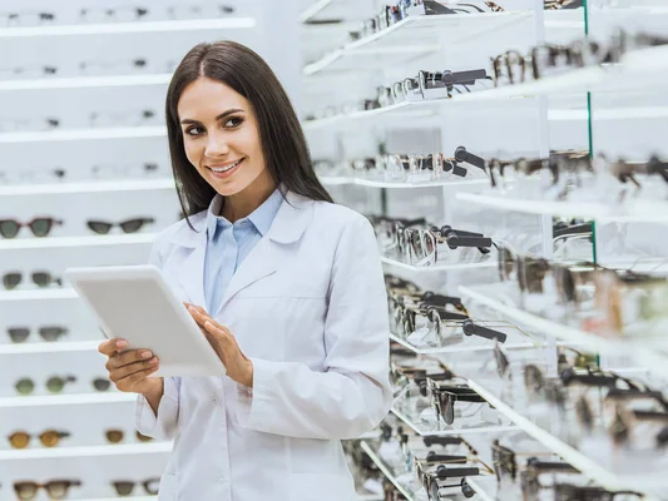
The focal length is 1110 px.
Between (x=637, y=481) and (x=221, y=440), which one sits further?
(x=221, y=440)

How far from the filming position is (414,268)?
3731 millimetres

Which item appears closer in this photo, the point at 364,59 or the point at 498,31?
the point at 498,31

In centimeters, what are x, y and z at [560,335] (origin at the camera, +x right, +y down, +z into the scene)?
(41, 15, 201)

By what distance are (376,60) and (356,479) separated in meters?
2.00

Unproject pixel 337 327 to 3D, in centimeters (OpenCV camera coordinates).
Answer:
(1, 17, 243)

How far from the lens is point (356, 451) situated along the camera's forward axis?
17.8ft

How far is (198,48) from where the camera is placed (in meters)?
2.63

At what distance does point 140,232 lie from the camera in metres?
6.40

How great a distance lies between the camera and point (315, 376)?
94.6 inches

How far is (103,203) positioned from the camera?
659cm

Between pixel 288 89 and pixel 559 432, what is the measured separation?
4369 mm

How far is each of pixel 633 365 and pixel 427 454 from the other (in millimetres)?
1654

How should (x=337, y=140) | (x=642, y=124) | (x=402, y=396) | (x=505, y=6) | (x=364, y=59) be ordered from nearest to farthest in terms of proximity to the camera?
1. (x=642, y=124)
2. (x=505, y=6)
3. (x=402, y=396)
4. (x=364, y=59)
5. (x=337, y=140)

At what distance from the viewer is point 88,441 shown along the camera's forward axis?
254 inches

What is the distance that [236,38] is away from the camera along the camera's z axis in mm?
6282

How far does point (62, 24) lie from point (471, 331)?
13.5 feet

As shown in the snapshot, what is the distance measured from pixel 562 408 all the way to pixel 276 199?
92 cm

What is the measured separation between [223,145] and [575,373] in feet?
3.04

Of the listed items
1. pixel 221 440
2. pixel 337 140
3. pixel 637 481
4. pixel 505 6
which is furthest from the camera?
pixel 337 140

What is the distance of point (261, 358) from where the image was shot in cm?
247

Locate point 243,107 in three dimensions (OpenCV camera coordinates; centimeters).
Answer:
(-21, -33, 253)

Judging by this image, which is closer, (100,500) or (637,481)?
(637,481)
